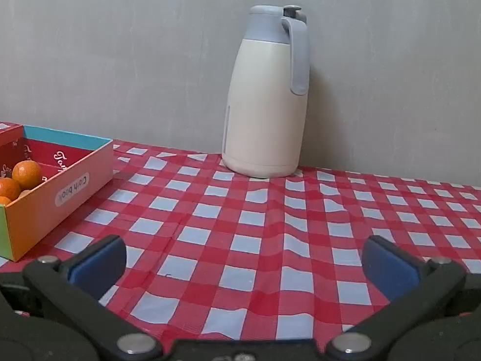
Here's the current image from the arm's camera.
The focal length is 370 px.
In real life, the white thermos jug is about 262 mm long.
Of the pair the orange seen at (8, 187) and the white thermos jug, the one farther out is the white thermos jug.
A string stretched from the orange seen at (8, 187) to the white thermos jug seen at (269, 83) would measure 379 mm.
